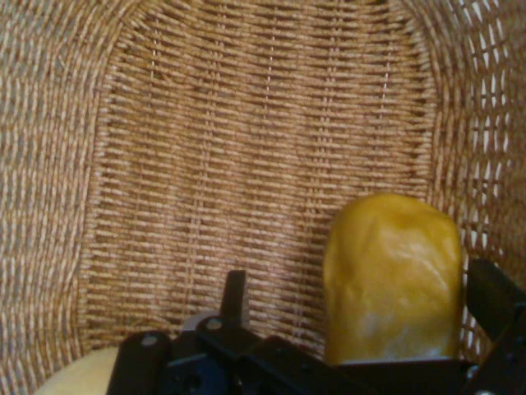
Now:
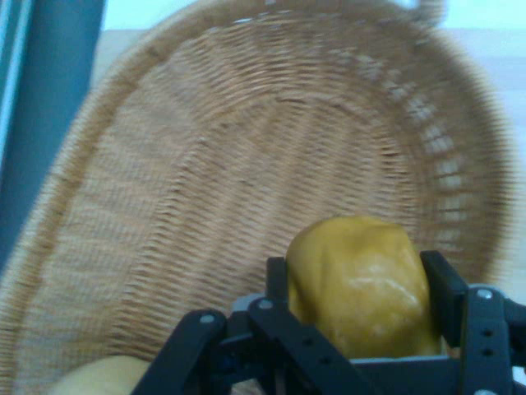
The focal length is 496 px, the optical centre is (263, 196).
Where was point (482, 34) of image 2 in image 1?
out of view
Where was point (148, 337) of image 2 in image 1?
[129, 315]
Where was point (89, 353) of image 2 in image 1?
[59, 355]
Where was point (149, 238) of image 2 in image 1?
[92, 193]
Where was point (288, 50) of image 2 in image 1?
out of view
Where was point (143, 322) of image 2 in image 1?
[117, 299]
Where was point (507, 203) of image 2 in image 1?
out of view
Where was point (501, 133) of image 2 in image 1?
out of view
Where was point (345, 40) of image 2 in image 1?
out of view
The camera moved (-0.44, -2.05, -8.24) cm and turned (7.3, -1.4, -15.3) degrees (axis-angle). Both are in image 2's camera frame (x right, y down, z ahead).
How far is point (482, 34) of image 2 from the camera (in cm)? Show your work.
Match in image 1: out of view, so can't triangulate
Depth ≈ 34.7 cm
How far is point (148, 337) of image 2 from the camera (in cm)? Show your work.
Match in image 1: (129, 315)
Lens distortion: small
With the camera's turn undone = (129, 315) rotated by (-7.3, 1.4, 15.3) degrees = (102, 343)
Parallax in x = 102 - 148 = -46 px
Pixels from centre = 102 - 263 = -161 px
Depth = (focal length * move right - pixels from centre * move ahead) / parallax = (496 * (-0.44) - (-161) * (-8.24)) / (-46) = (-218.24 - 1326.64) / (-46) = -1544.88 / (-46) = 33.6 cm
